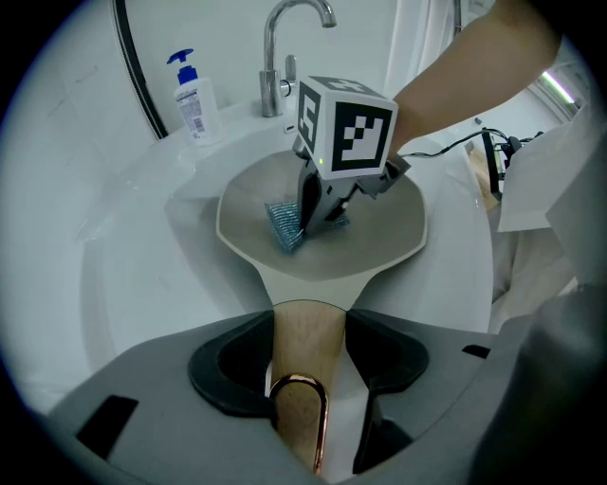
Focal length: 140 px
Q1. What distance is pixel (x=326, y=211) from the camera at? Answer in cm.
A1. Maybe 17.1 cm.

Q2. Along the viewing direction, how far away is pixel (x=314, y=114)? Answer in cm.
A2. Its depth is about 8.4 cm.

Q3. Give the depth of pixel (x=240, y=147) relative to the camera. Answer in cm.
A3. Close to 22.0 cm.

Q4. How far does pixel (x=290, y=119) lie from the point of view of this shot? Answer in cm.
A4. I'd estimate 26.3 cm.

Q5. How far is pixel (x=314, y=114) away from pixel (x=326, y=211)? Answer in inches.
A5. About 4.2 in, straight-line.

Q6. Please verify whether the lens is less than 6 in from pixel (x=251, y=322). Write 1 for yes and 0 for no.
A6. 1

